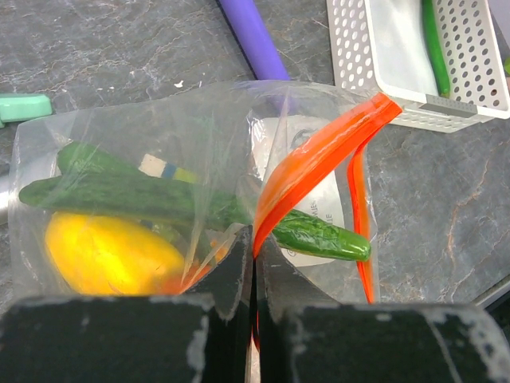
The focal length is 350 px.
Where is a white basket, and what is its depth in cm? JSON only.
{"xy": [359, 40], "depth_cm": 37.9}
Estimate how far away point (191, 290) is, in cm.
8.3
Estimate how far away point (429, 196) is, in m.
0.45
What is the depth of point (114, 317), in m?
0.03
